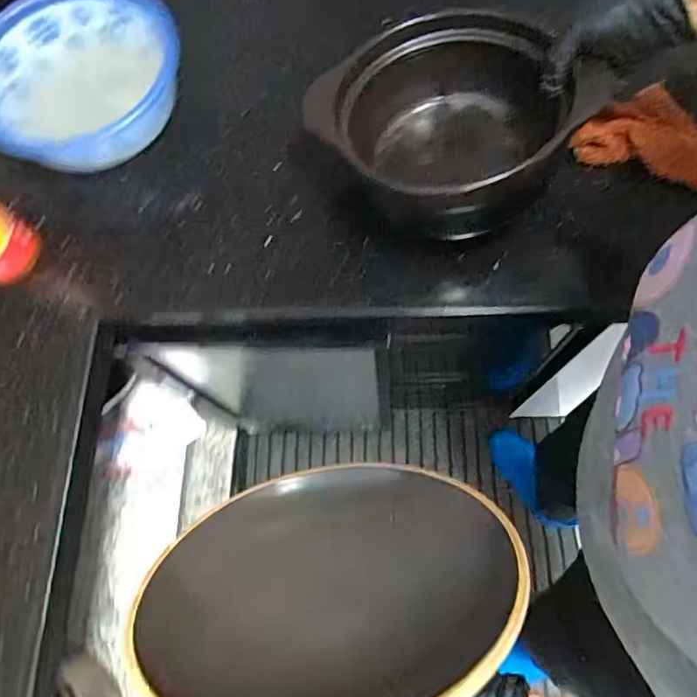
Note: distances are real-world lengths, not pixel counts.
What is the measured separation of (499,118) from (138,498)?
816mm

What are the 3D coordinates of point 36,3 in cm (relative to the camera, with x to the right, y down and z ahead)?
(-36.6, -40.6, 65.4)

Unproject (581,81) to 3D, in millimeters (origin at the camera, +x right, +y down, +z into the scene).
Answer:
(218, -249, 499)

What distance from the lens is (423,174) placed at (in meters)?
0.64

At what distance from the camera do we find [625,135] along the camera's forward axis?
1.955 feet

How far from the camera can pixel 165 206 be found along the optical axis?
2.241ft

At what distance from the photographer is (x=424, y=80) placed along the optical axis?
61.5 centimetres

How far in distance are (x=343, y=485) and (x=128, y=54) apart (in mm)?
625

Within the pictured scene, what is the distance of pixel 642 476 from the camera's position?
0.27 m

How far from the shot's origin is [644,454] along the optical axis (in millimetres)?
276

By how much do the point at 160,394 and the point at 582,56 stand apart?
794 millimetres

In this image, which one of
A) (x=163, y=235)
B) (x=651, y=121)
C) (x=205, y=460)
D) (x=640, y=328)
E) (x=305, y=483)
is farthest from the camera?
(x=205, y=460)

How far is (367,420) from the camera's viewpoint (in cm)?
124.3

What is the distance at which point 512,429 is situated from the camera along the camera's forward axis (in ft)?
4.07

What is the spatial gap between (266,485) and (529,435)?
95.6cm

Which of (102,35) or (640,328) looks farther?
(102,35)

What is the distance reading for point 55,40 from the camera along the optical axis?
0.68 meters

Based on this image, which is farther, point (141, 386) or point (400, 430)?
point (400, 430)

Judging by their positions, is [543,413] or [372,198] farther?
[543,413]

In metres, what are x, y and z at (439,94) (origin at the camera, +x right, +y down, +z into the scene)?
(0.106, -0.296, 0.628)

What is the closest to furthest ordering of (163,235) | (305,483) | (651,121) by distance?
1. (305,483)
2. (651,121)
3. (163,235)

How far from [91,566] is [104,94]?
71.6cm

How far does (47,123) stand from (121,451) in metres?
0.52
